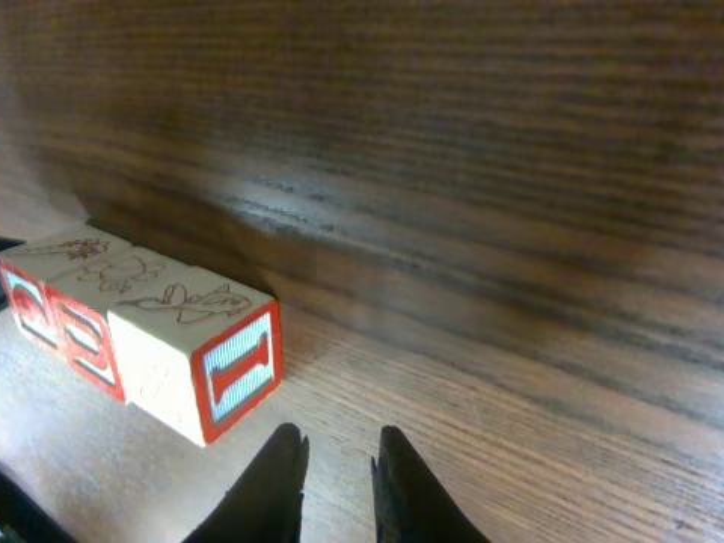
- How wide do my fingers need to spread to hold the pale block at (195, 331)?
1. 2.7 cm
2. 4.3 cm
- 2. 4.3 cm
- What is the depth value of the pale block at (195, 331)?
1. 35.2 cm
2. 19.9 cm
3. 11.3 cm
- 3. 11.3 cm
